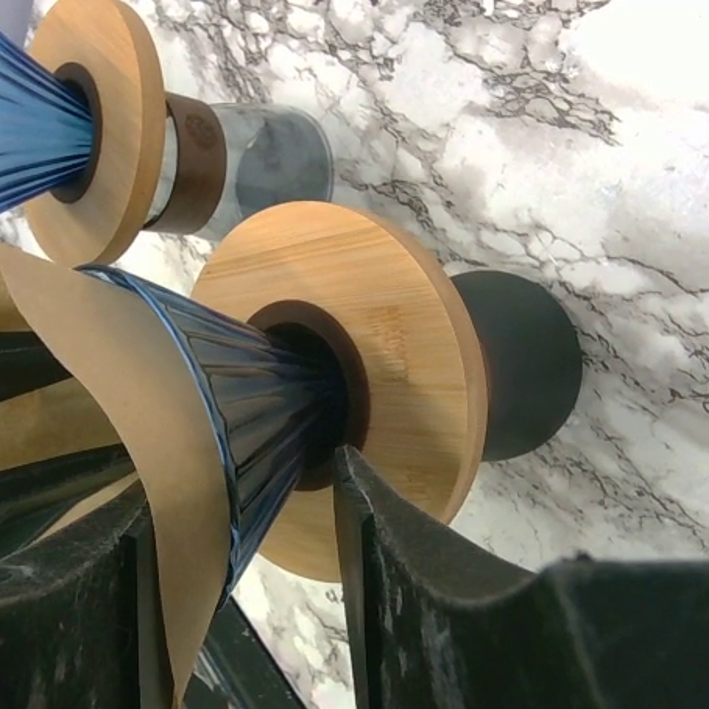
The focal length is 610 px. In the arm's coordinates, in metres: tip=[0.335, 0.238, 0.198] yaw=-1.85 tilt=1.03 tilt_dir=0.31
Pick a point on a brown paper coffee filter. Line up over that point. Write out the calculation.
Brown paper coffee filter: at (98, 328)
Spot straight below the gripper: (271, 456)
Error right in the image ≈ -0.007 m
Error up in the image ≈ 0.032 m
Image right, in the arm's axes = (cos(yaw), sin(yaw)) = (cos(-1.85), sin(-1.85)) = (-0.276, -0.961)
Image up, in the arm's axes = (-sin(yaw), cos(yaw)) = (0.961, -0.276)
Move = error right × image right + error up × image up = -0.007 × (-0.276, -0.961) + 0.032 × (0.961, -0.276) = (0.033, -0.002) m
Goal = tip + move = (0.335, 0.238) + (0.033, -0.002) = (0.368, 0.236) m
Length of the move = √(0.033² + (-0.002)²) = 0.033 m
Lined up before moving (within 0.02 m)? 0.033 ≥ 0.02, so no
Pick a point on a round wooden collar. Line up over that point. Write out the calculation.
Round wooden collar: at (334, 257)
Spot straight below the gripper: (271, 456)
Error right in the image ≈ -0.008 m, after correcting for the viewing angle (in raw pixels, the point is right of the landing spot)
Error up in the image ≈ 0.052 m
Image right, in the arm's axes = (cos(yaw), sin(yaw)) = (cos(-1.85), sin(-1.85)) = (-0.276, -0.961)
Image up, in the arm's axes = (-sin(yaw), cos(yaw)) = (0.961, -0.276)
Move = error right × image right + error up × image up = -0.008 × (-0.276, -0.961) + 0.052 × (0.961, -0.276) = (0.052, -0.007) m
Goal = tip + move = (0.335, 0.238) + (0.052, -0.007) = (0.387, 0.231) m
Length of the move = √(0.052² + (-0.007)²) = 0.052 m
Lined up before moving (within 0.02 m)? 0.052 ≥ 0.02, so no
